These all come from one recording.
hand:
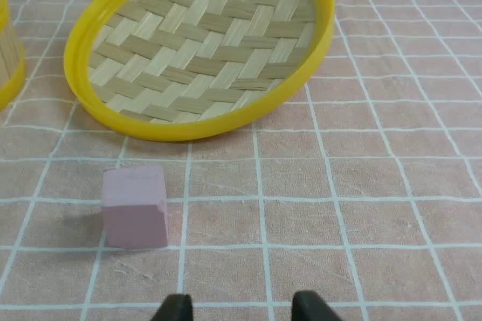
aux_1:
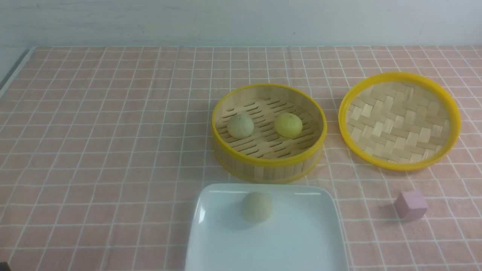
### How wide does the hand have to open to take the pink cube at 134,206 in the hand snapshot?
roughly 1.4 inches

